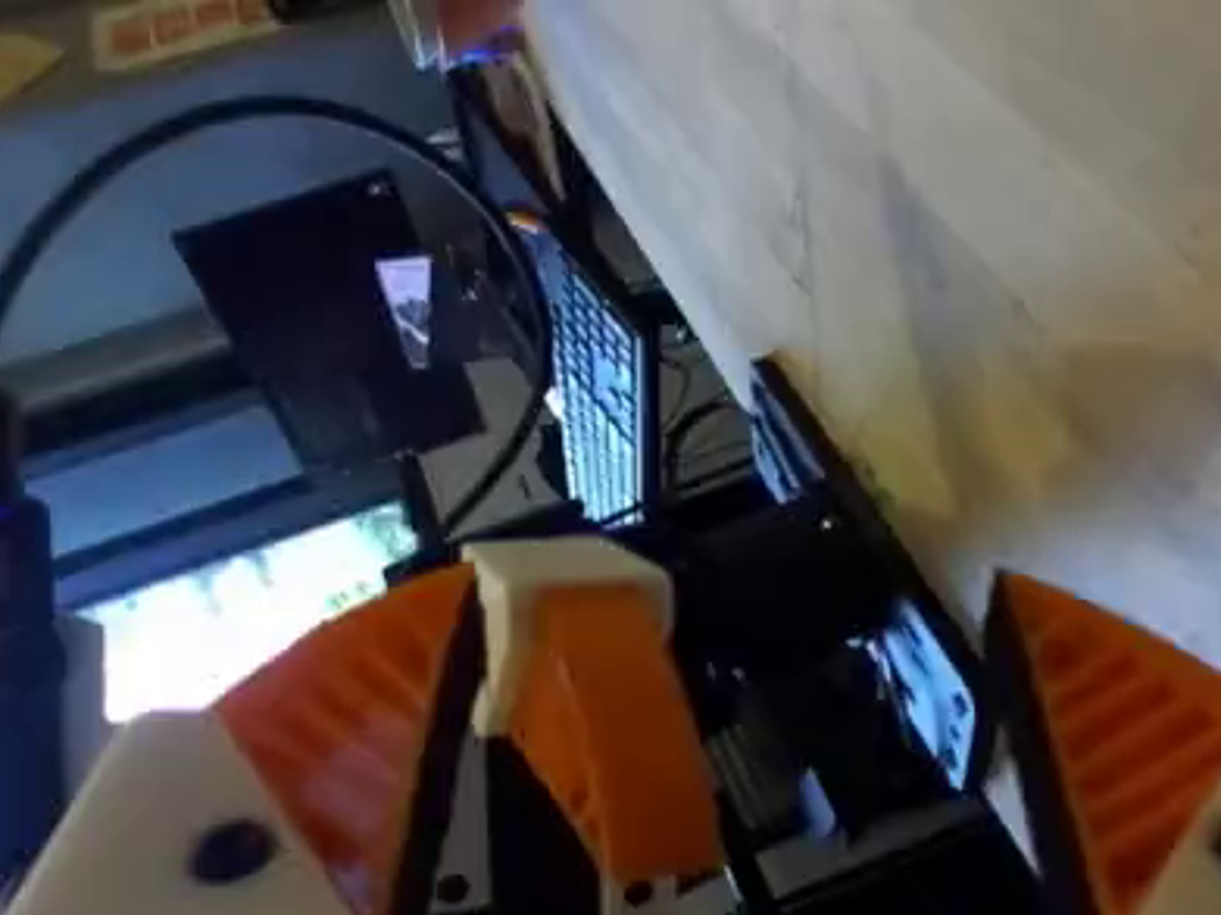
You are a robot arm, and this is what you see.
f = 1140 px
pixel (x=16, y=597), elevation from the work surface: 27 centimeters
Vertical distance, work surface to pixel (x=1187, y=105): 0 centimeters
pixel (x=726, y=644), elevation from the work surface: 7 centimeters
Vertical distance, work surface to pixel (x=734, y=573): 6 centimeters
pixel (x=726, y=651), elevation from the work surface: 7 centimeters
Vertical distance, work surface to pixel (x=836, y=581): 2 centimeters
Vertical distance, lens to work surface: 14 centimeters
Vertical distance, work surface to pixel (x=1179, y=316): 0 centimeters
